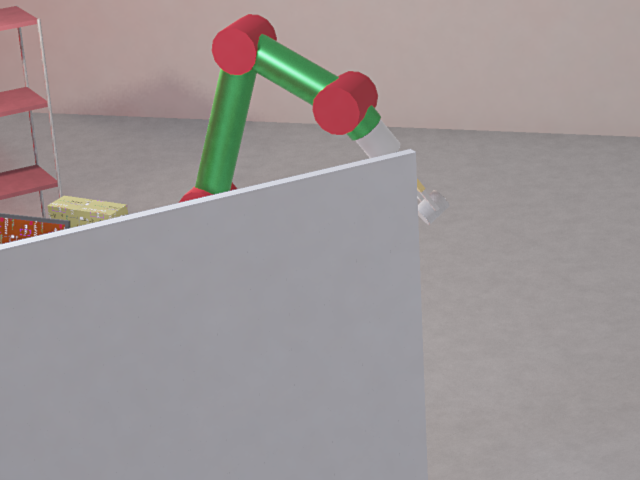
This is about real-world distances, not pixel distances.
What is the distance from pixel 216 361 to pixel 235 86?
750 mm

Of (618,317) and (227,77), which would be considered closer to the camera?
(227,77)

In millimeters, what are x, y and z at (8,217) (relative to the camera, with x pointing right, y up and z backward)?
(-662, 48, -3538)

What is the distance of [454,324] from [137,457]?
2.270 metres

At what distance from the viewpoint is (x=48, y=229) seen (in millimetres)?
3503

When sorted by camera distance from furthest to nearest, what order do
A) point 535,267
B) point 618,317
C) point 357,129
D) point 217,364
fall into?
point 535,267
point 618,317
point 357,129
point 217,364

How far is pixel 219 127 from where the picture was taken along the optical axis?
363.1cm

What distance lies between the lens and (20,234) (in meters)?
3.531

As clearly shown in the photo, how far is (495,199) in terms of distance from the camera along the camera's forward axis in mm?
6148

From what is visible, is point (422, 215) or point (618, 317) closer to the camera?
point (422, 215)

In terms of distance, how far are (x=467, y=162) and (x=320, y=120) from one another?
10.333 ft

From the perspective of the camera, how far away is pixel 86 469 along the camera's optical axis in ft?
9.912

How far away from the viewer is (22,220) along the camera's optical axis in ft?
11.565

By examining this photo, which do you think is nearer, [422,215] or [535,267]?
[422,215]

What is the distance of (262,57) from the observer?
3506 millimetres

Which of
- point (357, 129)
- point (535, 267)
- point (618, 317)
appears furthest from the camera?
point (535, 267)

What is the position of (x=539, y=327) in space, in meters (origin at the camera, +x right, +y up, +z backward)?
(0.679, -0.271, -5.146)

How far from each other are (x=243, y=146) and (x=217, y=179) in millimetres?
3169

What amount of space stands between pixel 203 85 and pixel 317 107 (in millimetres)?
3773

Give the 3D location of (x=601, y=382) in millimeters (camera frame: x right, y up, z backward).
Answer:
(811, -411, -4794)

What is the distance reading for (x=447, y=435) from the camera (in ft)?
14.973

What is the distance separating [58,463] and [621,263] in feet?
9.763

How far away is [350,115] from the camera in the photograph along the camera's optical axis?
11.151ft
